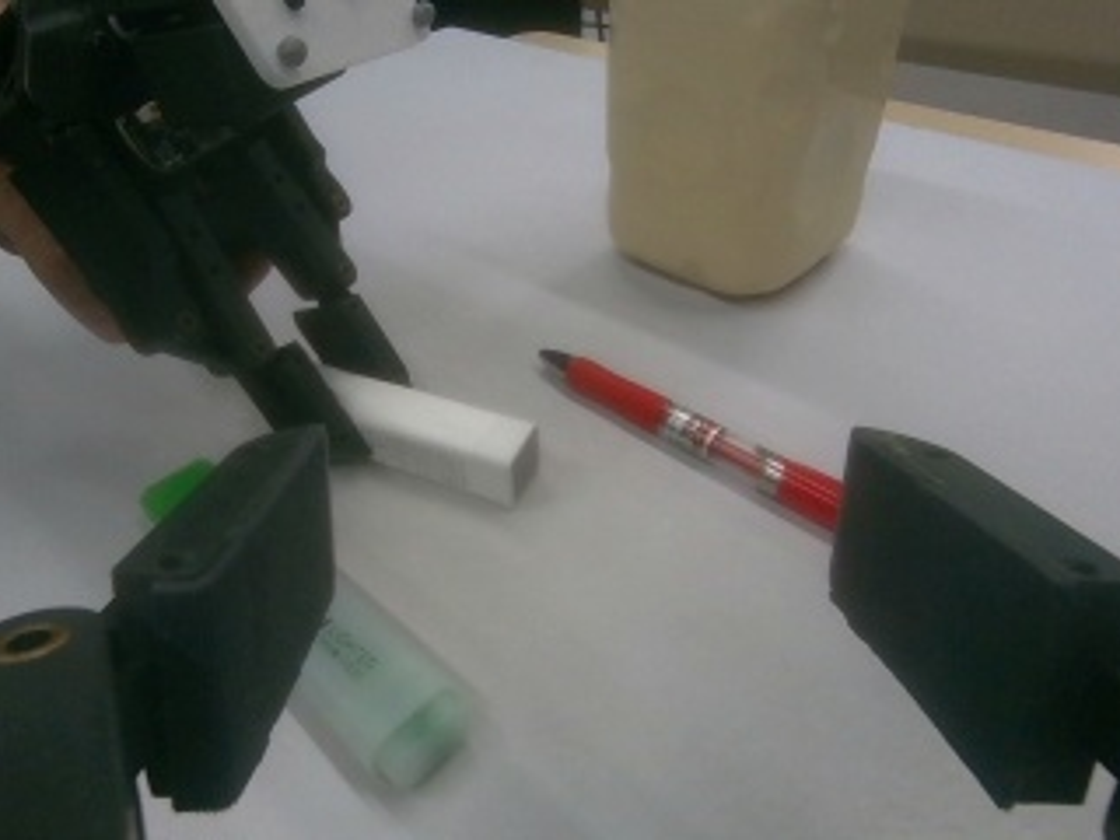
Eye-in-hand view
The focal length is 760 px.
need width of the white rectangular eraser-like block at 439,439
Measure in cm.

approx. 2.4 cm

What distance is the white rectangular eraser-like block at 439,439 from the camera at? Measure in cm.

approx. 22.1 cm

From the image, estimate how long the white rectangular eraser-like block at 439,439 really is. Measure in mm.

approx. 59 mm

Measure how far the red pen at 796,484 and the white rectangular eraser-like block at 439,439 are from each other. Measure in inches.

approx. 4.0 in

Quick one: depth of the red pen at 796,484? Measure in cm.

approx. 21.1 cm

